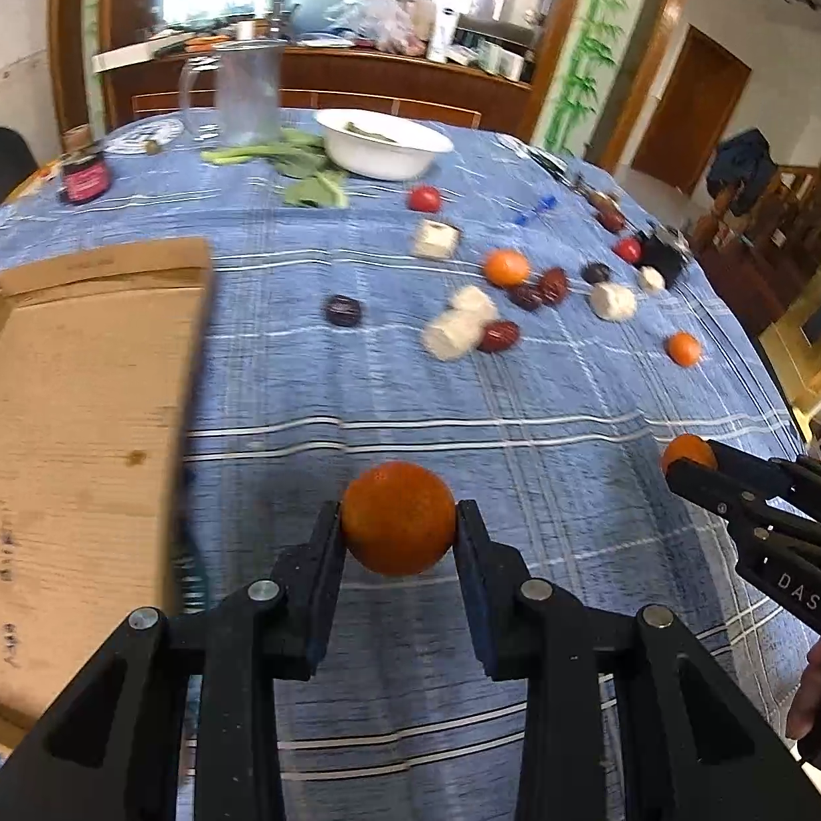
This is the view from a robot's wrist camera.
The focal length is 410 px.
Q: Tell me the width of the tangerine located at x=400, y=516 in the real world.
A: About 3.1 centimetres across.
